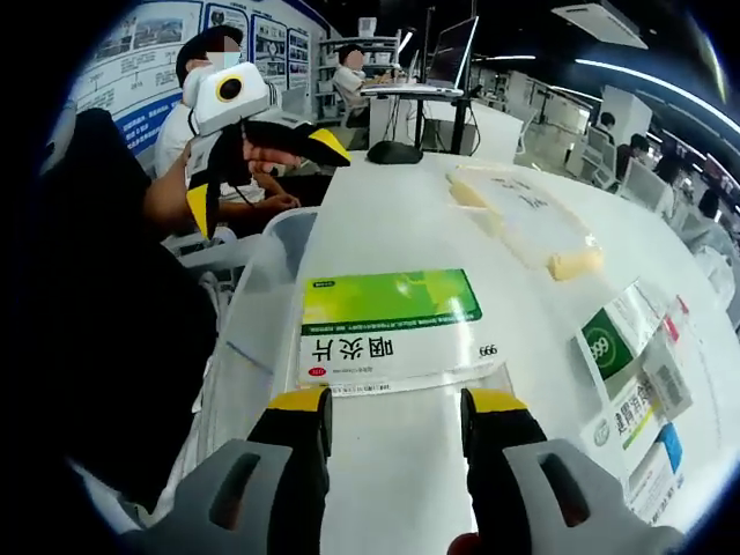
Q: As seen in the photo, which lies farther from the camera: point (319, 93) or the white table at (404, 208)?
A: point (319, 93)
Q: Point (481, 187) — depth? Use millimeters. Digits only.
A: 312
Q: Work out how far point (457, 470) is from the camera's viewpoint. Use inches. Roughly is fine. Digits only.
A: 4
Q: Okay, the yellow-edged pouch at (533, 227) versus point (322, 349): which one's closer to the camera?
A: point (322, 349)
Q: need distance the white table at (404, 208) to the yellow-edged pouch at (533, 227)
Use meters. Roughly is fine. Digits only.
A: 0.16
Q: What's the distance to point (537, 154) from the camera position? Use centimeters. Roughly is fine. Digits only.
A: 330
